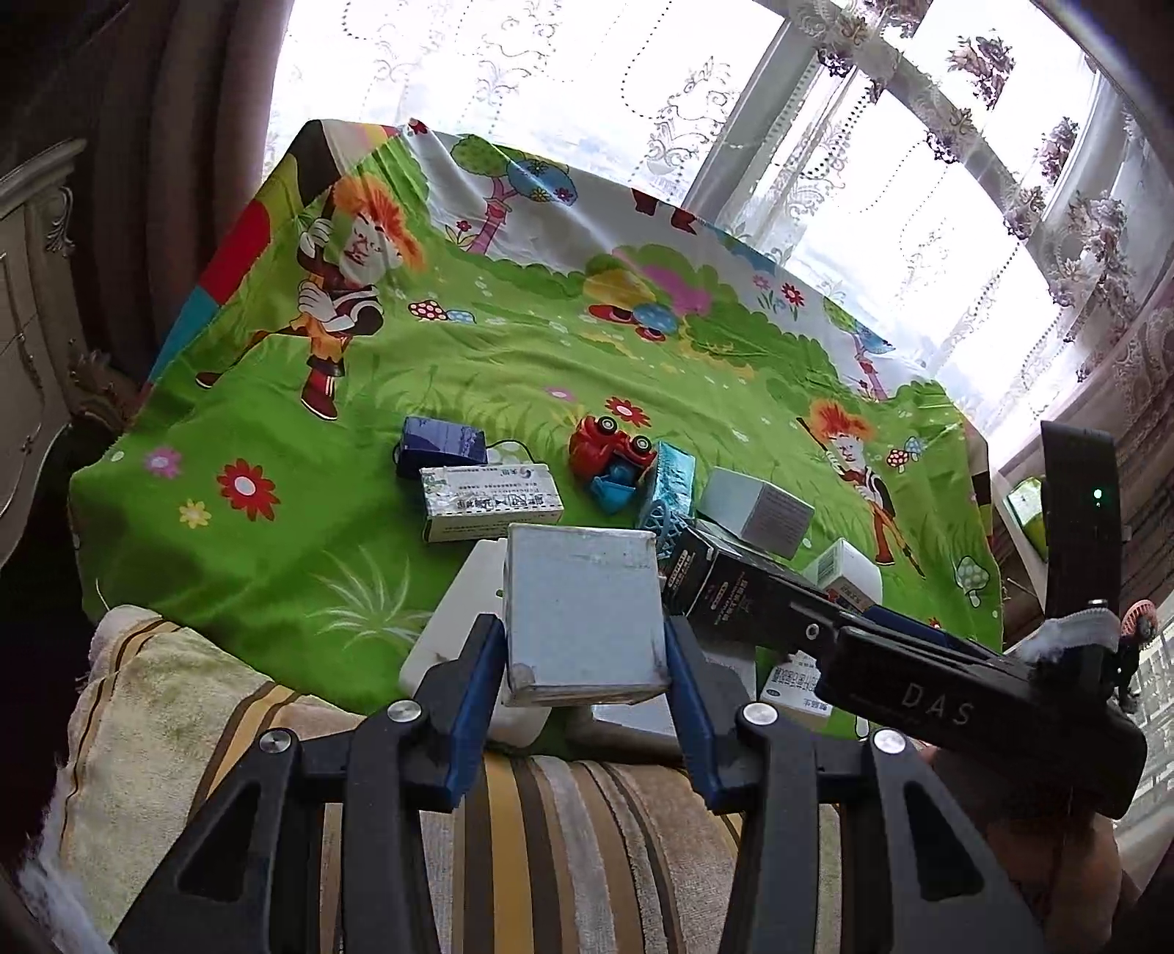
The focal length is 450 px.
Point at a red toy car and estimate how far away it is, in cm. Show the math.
Pixel: (609, 459)
Edge pixels: (570, 439), (638, 482)
Size in pixels = sqrt((638 - 570)**2 + (482 - 439)**2) = 80 px
Actual size ~ 5.1 cm
Distance = focal length * actual size / size in pixels = 450 * 5.1 / 80 = 28.7 cm
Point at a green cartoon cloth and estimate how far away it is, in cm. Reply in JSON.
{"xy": [507, 293], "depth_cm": 42.2}
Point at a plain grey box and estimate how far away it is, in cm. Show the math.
Pixel: (585, 617)
Edge pixels: (504, 615), (662, 610)
Size in pixels = sqrt((662 - 504)**2 + (615 - 610)**2) = 158 px
Actual size ~ 4.0 cm
Distance = focal length * actual size / size in pixels = 450 * 4.0 / 158 = 11.4 cm
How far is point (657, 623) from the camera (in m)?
0.110
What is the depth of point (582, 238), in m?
0.469
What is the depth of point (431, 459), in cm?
23.1
